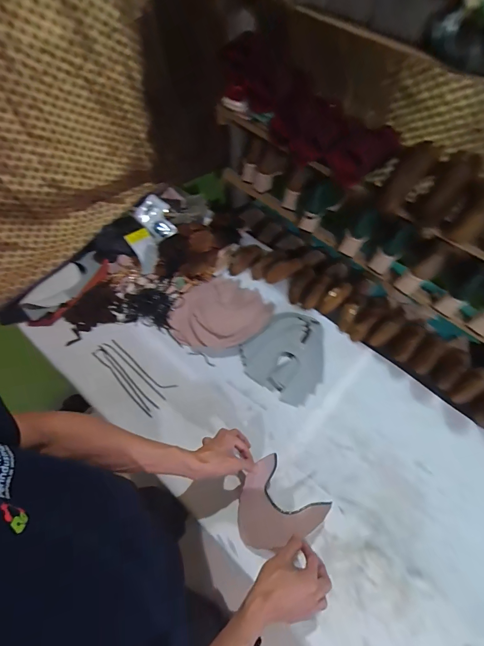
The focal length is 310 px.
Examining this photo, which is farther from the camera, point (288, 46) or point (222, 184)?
point (222, 184)

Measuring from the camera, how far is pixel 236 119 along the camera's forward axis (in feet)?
2.759

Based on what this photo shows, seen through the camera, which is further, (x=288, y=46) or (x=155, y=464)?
(x=288, y=46)

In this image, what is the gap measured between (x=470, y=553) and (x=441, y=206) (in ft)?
2.282

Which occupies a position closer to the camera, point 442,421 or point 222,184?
point 442,421

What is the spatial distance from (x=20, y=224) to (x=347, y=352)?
986mm

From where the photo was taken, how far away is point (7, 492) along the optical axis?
0.255 meters

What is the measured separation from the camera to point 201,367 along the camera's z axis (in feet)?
2.635

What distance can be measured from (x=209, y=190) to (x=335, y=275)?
74.4 cm

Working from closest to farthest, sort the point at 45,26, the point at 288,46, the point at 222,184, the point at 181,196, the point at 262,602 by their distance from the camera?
the point at 262,602 < the point at 45,26 < the point at 288,46 < the point at 181,196 < the point at 222,184

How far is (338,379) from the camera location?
0.793 meters

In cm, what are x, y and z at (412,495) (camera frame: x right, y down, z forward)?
(35.8, 36.1, 65.4)

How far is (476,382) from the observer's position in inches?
29.69

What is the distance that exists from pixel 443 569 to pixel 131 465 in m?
0.617

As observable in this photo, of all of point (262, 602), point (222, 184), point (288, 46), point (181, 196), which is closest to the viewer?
point (262, 602)

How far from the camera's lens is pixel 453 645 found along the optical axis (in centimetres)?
54.4

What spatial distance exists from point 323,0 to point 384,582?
1189mm

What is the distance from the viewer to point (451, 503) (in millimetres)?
645

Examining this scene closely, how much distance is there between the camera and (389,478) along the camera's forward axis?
670mm

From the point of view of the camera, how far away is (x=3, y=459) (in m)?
0.262

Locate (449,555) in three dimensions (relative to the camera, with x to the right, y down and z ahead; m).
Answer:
(0.401, 0.450, 0.603)

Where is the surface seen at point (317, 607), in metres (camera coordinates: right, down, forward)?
(0.117, 0.443, 0.487)

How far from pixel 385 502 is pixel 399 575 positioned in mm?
118
